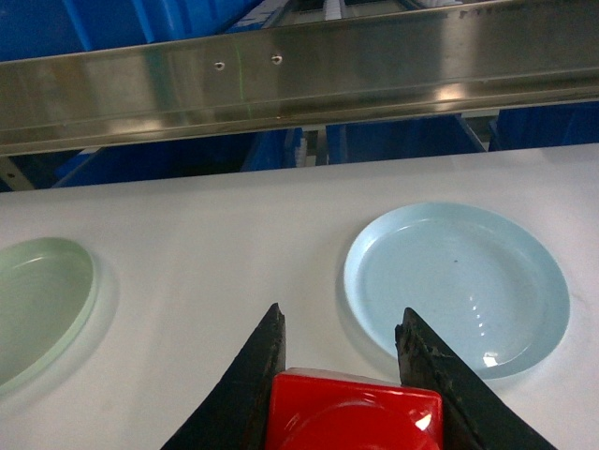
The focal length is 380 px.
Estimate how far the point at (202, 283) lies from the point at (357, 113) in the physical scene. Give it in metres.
The distance is about 0.239 metres.

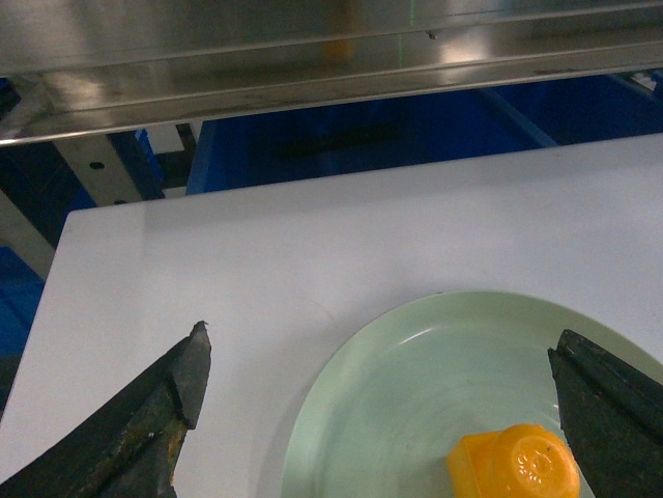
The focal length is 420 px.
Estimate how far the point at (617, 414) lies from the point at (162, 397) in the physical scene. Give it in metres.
The distance is about 0.088 metres.

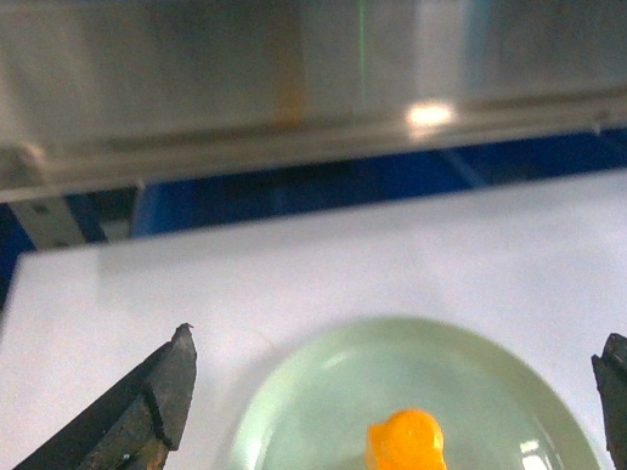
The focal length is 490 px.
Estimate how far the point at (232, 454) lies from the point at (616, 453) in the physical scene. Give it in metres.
The distance is about 0.185 metres.

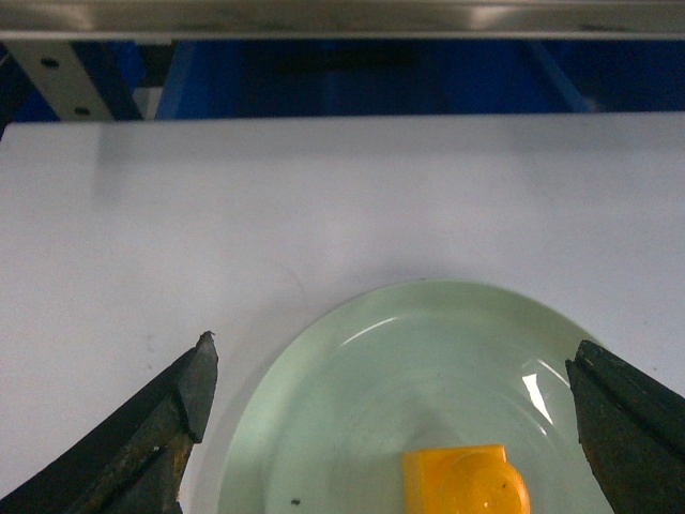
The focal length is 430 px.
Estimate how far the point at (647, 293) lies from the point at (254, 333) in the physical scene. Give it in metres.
The distance is about 0.201 metres.

